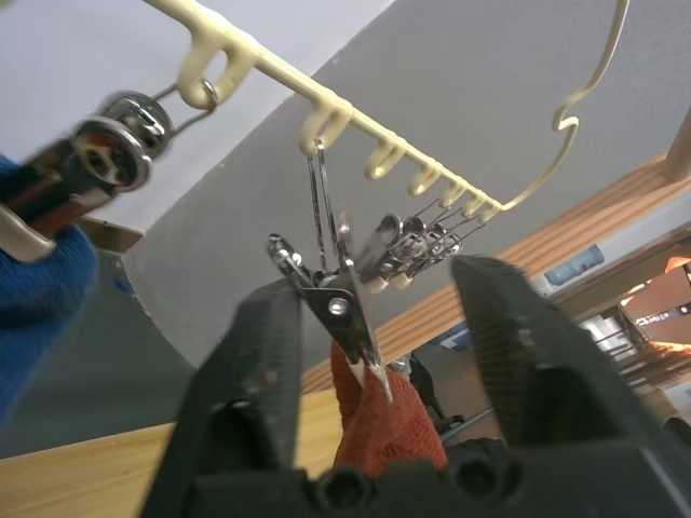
The segment joining the point at (x=295, y=299) and the grey metal clip at (x=343, y=313) has a length of 0.6 in.
Weighing the grey metal clip at (x=343, y=313) against the point at (x=649, y=17) for camera distance, the nearer is the grey metal clip at (x=343, y=313).
Relative to the camera, the point at (x=594, y=354) sits at a depth of 2.9 in.
Measured from the camera, the point at (x=229, y=469) is 2.8 in away.
